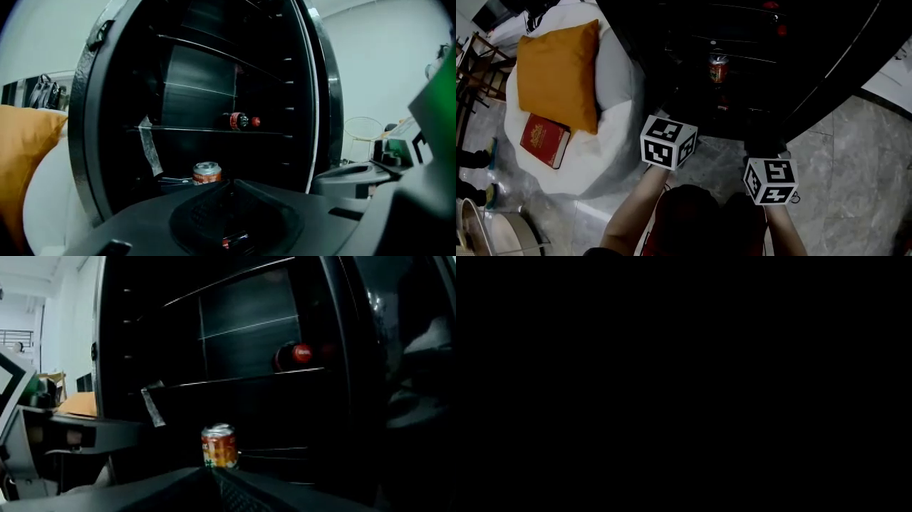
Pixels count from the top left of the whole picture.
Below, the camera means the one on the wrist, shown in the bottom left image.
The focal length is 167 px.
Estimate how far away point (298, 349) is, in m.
0.241
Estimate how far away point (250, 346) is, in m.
0.432
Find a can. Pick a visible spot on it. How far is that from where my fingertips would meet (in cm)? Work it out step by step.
Where the fingertips would meet: pixel (206, 468), depth ≈ 10.7 cm
Can: pixel (219, 446), depth ≈ 27.7 cm
Forward = object depth - fingertip depth = 27.7 - 10.7 = 17.0 cm
Right of the fingertips ≈ 1.2 cm
Down from the fingertips ≈ 4.5 cm
Straight-line distance = √(forward² + right² + down²) = √(17.0² + 1.2² + 4.5²) = 17.6 cm
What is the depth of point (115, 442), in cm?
12.5
